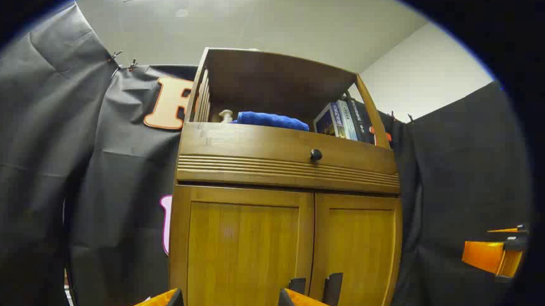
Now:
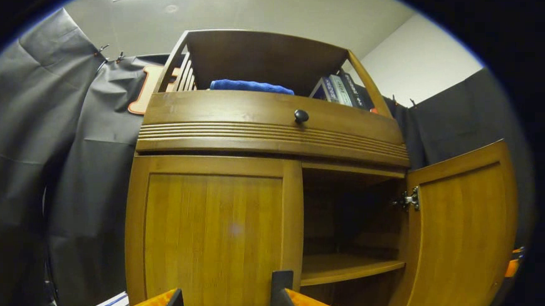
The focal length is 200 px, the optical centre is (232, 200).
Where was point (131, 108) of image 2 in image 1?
[147, 121]
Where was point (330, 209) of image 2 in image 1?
hidden
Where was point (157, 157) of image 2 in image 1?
[196, 187]
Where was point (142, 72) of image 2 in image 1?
[157, 83]
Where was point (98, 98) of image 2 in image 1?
[114, 108]
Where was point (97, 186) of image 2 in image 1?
[118, 199]
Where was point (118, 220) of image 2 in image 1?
[138, 231]
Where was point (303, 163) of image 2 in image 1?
[315, 195]
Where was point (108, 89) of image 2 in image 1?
[123, 99]
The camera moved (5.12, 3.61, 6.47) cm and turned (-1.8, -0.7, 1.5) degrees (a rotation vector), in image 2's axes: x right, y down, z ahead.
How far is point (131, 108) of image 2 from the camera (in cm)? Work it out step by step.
Same point in image 1: (147, 121)
Lens distortion: too large to triangulate
Depth by eye ≈ 60.0 cm
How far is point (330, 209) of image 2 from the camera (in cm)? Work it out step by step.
Same point in image 1: hidden, so can't triangulate
Depth by eye ≈ 60.2 cm
